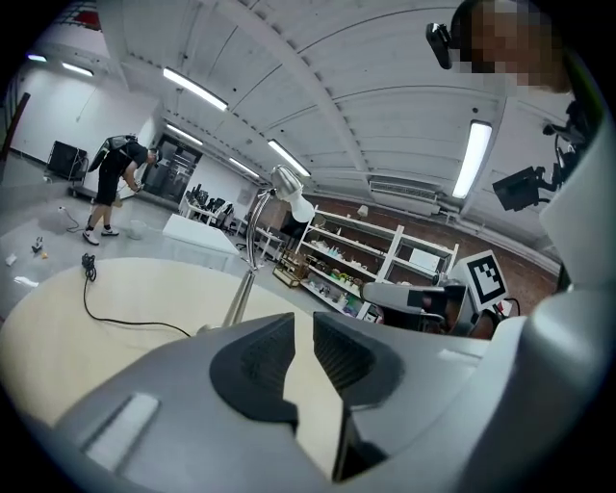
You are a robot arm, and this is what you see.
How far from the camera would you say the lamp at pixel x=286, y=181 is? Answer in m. ~0.3 meters
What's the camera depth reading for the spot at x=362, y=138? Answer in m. ~1.9 meters
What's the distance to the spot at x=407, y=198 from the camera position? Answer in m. ~2.4 meters
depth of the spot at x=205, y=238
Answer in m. ~1.1 meters
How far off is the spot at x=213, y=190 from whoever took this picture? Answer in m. ~4.5 meters
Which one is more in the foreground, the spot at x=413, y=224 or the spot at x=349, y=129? The spot at x=349, y=129
